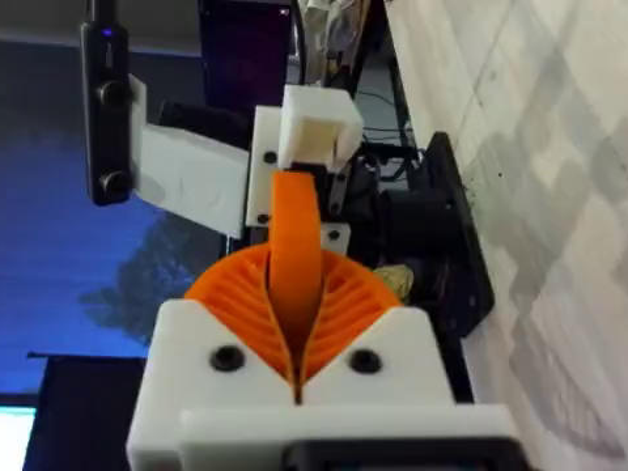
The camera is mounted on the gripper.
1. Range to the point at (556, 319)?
about 30.6 centimeters
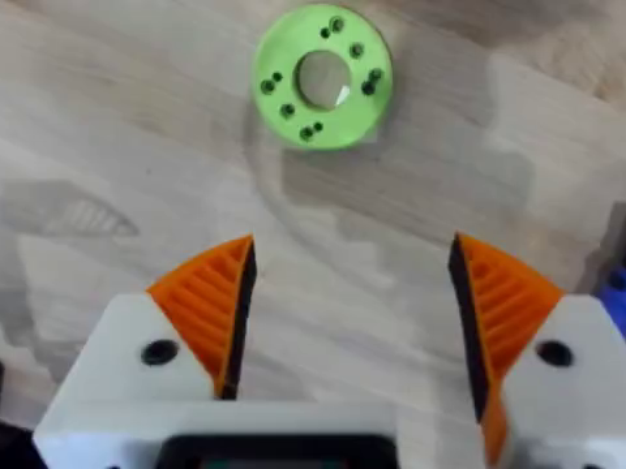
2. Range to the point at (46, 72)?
about 33.2 centimeters
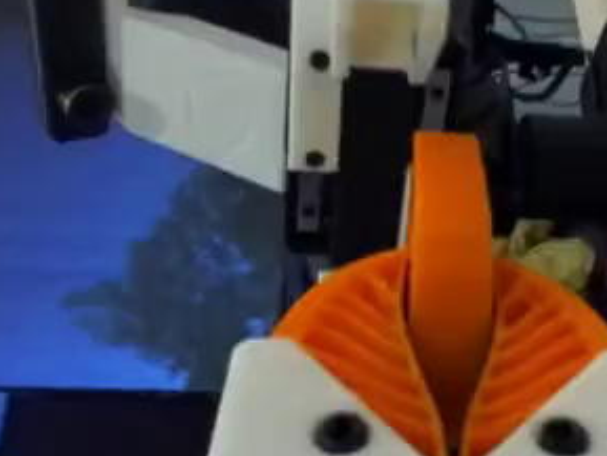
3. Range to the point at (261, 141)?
about 32.4 centimeters
